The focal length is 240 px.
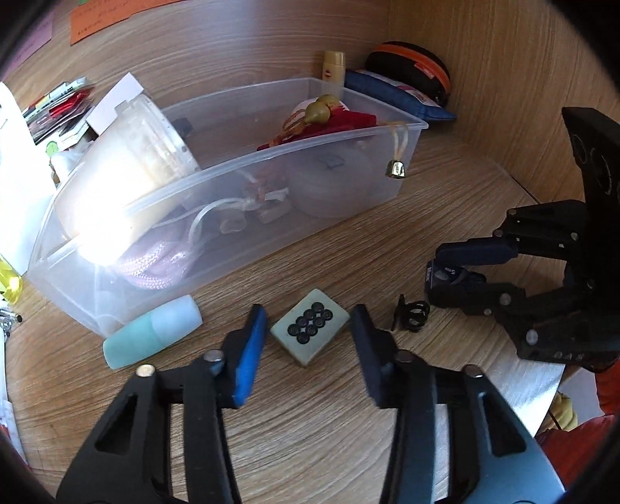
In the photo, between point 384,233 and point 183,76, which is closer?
point 384,233

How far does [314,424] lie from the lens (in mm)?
93

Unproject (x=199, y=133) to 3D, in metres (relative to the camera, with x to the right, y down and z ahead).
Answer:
(-0.113, -0.121, 0.206)

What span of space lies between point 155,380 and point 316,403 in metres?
0.075

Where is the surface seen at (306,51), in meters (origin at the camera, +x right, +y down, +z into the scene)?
(-0.006, -0.328, 0.291)

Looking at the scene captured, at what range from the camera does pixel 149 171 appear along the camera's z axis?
3.00 inches

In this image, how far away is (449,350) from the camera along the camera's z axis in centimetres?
11.5

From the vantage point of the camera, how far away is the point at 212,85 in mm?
262

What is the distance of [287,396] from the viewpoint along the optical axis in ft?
0.335

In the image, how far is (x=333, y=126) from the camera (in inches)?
5.58

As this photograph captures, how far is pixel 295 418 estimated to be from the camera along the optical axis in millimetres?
95

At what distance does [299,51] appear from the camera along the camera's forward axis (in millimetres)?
287

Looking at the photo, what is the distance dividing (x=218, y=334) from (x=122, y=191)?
89mm

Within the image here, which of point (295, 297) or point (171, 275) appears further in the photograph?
point (295, 297)

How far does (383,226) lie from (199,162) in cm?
19.7

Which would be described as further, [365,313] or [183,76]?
[183,76]

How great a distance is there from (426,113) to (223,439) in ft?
1.178

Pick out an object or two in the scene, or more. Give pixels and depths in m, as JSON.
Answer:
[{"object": "mint-green capsule-shaped bottle", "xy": [153, 331], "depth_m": 0.104}]
